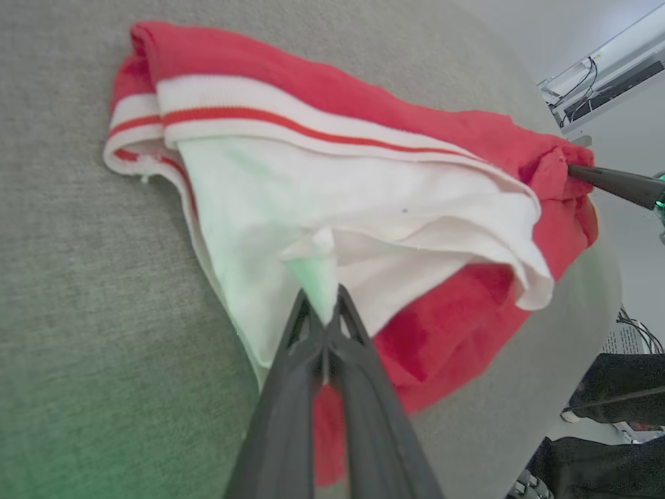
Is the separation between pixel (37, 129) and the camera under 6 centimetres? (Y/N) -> N
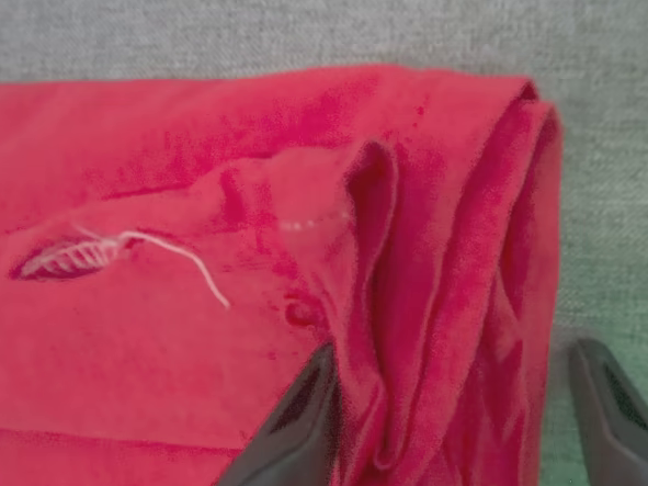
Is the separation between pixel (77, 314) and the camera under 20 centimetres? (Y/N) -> Y
